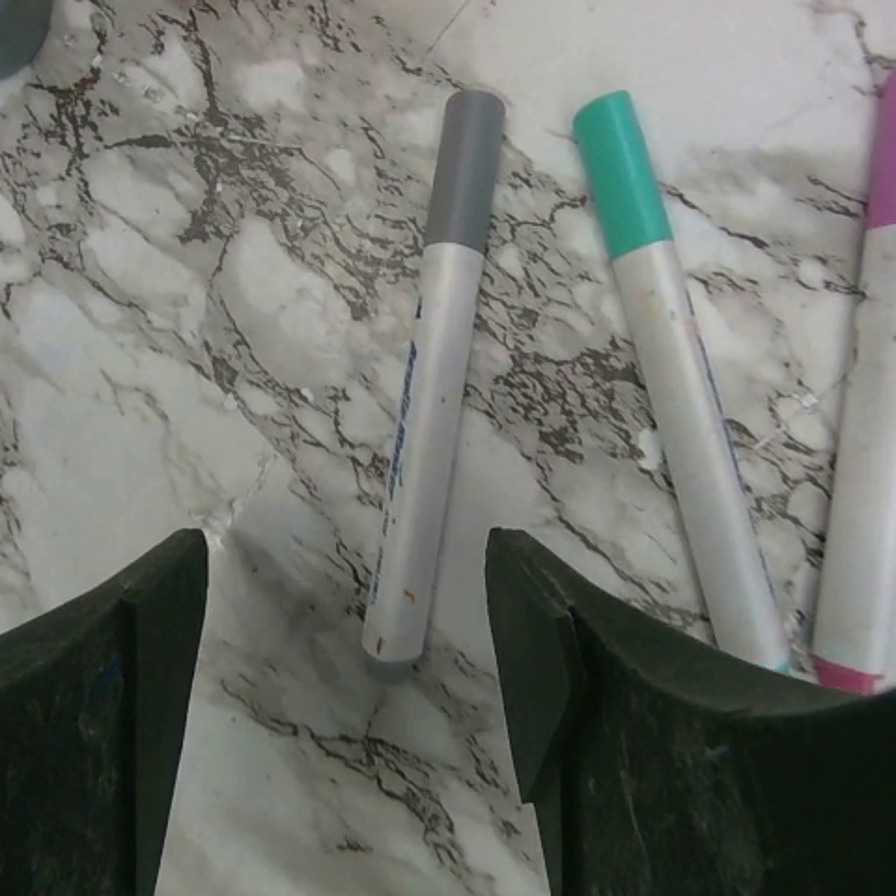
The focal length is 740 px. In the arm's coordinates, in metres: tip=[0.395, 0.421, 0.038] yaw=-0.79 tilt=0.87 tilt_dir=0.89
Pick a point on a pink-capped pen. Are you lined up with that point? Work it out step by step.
Pink-capped pen: pixel (882, 374)
Where the gripper would land, going straight down: (357, 532)
Error right in the image ≈ 0.104 m
Error up in the image ≈ 0.032 m
Image right, in the arm's axes = (cos(yaw), sin(yaw)) = (cos(-0.79), sin(-0.79)) = (0.704, -0.710)
Image up, in the arm's axes = (-sin(yaw), cos(yaw)) = (0.710, 0.704)
Move = error right × image right + error up × image up = 0.104 × (0.704, -0.710) + 0.032 × (0.710, 0.704) = (0.096, -0.051) m
Target = tip + move = (0.395, 0.421) + (0.096, -0.051) = (0.491, 0.370) m
Distance to move = √(0.096² + (-0.051)²) = 0.109 m
Lined up (within 0.02 m)? 0.109 ≥ 0.02, so no
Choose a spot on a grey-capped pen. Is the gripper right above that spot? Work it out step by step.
Grey-capped pen: pixel (424, 411)
Where the gripper would land, going straight down: (357, 532)
Error right in the image ≈ 0.015 m
Error up in the image ≈ 0.027 m
Image right, in the arm's axes = (cos(yaw), sin(yaw)) = (cos(-0.79), sin(-0.79)) = (0.704, -0.710)
Image up, in the arm's axes = (-sin(yaw), cos(yaw)) = (0.710, 0.704)
Move = error right × image right + error up × image up = 0.015 × (0.704, -0.710) + 0.027 × (0.710, 0.704) = (0.030, 0.008) m
Target = tip + move = (0.395, 0.421) + (0.030, 0.008) = (0.425, 0.429) m
Distance to move = √(0.030² + 0.008²) = 0.031 m
Lined up (within 0.02 m)? 0.031 ≥ 0.02, so no
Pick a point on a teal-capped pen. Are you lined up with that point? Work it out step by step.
Teal-capped pen: pixel (676, 392)
Where the gripper would land, going straight down: (357, 532)
Error right in the image ≈ 0.066 m
Error up in the image ≈ 0.029 m
Image right, in the arm's axes = (cos(yaw), sin(yaw)) = (cos(-0.79), sin(-0.79)) = (0.704, -0.710)
Image up, in the arm's axes = (-sin(yaw), cos(yaw)) = (0.710, 0.704)
Move = error right × image right + error up × image up = 0.066 × (0.704, -0.710) + 0.029 × (0.710, 0.704) = (0.067, -0.026) m
Target = tip + move = (0.395, 0.421) + (0.067, -0.026) = (0.462, 0.395) m
Distance to move = √(0.067² + (-0.026)²) = 0.072 m
Lined up (within 0.02 m)? 0.072 ≥ 0.02, so no
